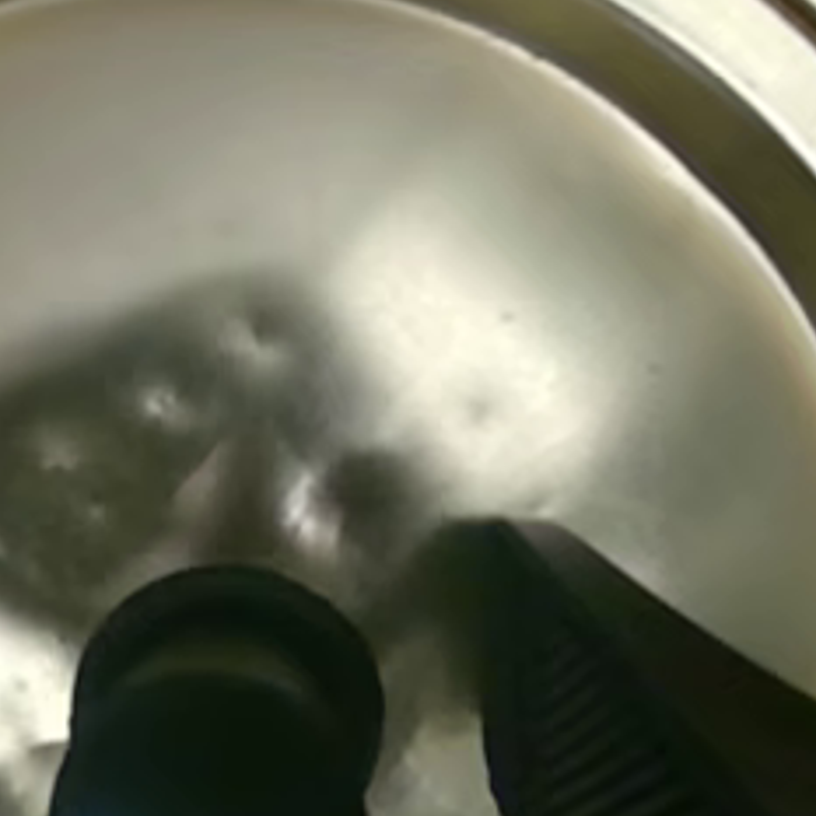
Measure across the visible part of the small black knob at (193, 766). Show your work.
Physical size ≈ 2.1 cm
Opposite edges: (66, 745), (367, 795)
Size in the image = √((367 - 66)² + (795 - 745)²) = 305 px
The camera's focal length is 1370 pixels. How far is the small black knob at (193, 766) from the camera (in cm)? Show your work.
Distance from the camera = focal length · physical size / size in the image = 1370 · 2.1 / 305 = 9.4 cm
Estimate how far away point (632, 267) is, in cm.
12.9
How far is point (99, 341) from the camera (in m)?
0.127
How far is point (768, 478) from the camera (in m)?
0.128
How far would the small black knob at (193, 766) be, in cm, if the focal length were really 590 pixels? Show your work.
Distance from the camera = focal length · physical size / size in the image = 590 · 2.1 / 305 = 4.1 cm
